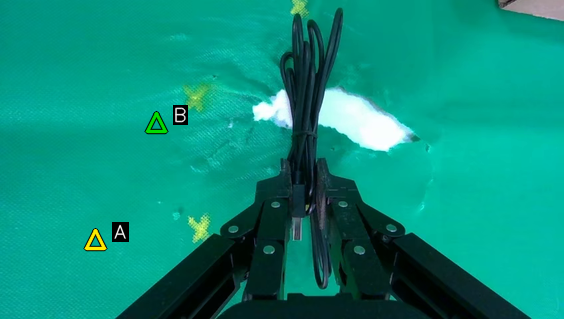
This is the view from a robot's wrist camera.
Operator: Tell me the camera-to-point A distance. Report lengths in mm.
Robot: Its depth is about 156 mm.
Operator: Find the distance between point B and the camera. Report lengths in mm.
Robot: That's 162 mm.
